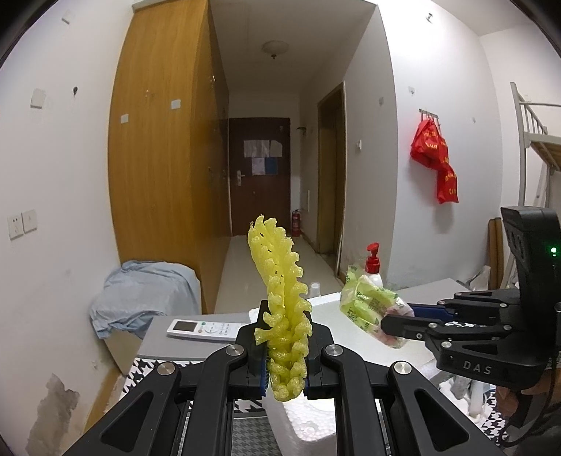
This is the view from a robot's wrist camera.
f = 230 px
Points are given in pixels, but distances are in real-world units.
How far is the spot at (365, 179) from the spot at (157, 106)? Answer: 1603 millimeters
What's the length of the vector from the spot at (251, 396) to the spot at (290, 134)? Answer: 3977 millimeters
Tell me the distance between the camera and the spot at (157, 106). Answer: 1075 millimeters
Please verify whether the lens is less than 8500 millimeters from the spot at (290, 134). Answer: yes
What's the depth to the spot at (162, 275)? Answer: 1166 millimeters
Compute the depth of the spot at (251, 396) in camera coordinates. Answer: 59 millimeters
